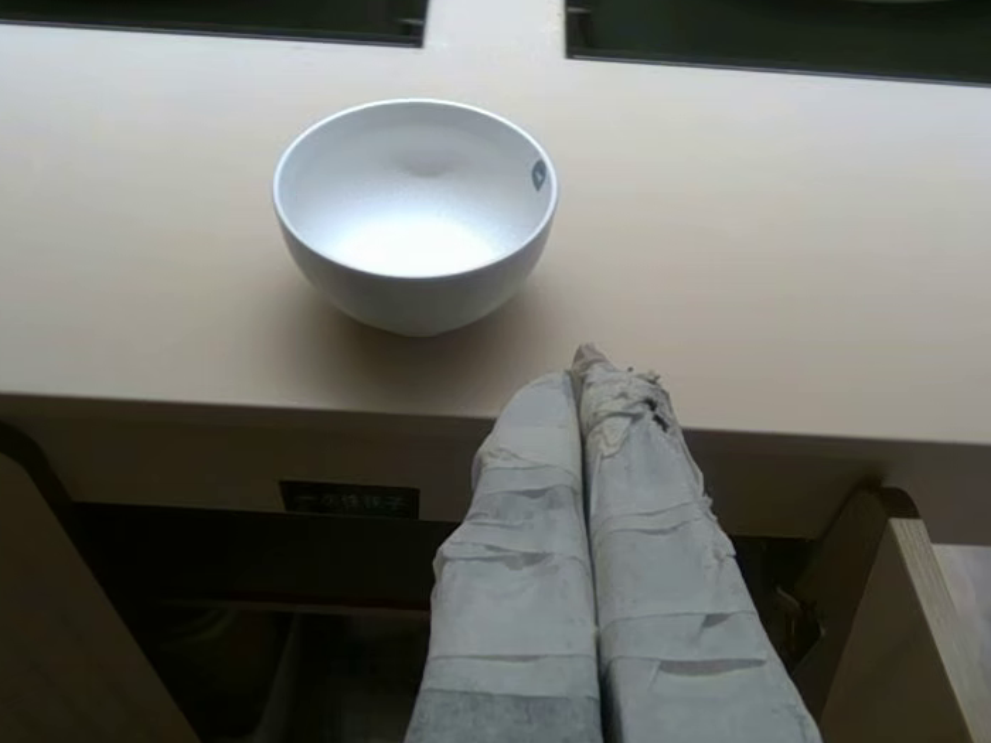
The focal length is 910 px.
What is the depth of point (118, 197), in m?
0.447
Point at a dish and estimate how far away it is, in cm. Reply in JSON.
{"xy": [414, 214], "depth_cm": 42.3}
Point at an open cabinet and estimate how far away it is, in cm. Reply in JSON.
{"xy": [217, 596], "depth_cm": 82.4}
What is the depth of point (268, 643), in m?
0.982
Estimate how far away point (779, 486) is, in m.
0.442
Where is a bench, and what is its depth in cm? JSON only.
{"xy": [20, 214], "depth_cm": 43.6}
